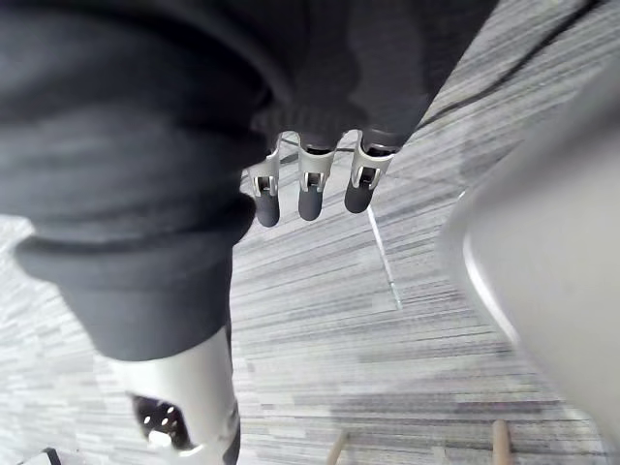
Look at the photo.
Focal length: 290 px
camera-to-spot at column 285, row 434 distance: 89 cm
measured distance the spot at column 245, row 227 to the spot at column 285, row 434: 102 cm
the spot at column 428, row 443 camera distance: 67 cm
depth to the spot at column 265, row 306: 84 cm
the spot at column 245, row 227 range from camera: 6 cm
